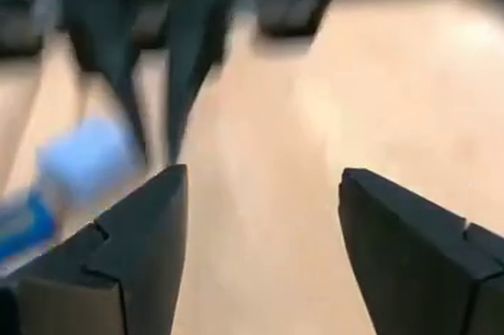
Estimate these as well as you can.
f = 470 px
In the image from the wrist camera, what shift lines the gripper up on the blue block @ (5, 230)? Tell me briefly.
Answer: Move the gripper 14.0 centimetres left and 11.7 centimetres down.
Would the blue block @ (5, 230) remain out ahead of the end effector after it moves 30 centimetres forward? Yes or no?
Answer: No
